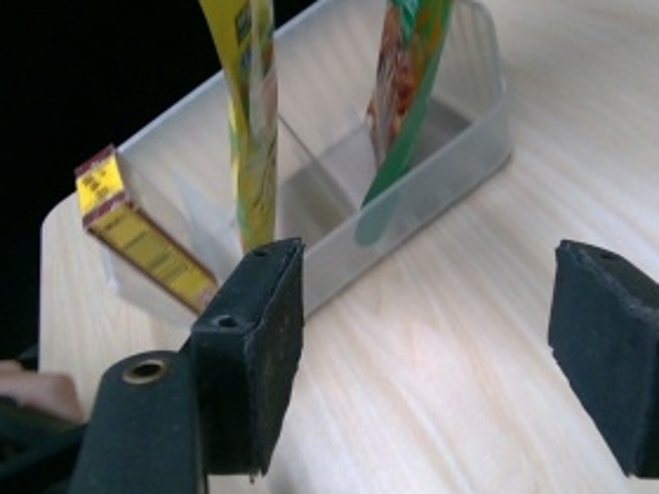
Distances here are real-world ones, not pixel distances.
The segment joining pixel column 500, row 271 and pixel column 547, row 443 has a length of 0.091 m.
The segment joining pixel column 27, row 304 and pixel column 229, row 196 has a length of 1.010 m.
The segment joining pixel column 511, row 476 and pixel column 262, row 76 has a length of 0.207 m.
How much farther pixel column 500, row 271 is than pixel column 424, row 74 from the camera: 0.039 m.
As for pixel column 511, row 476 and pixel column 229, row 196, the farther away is pixel column 229, row 196.
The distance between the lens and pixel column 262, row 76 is 0.236 m.
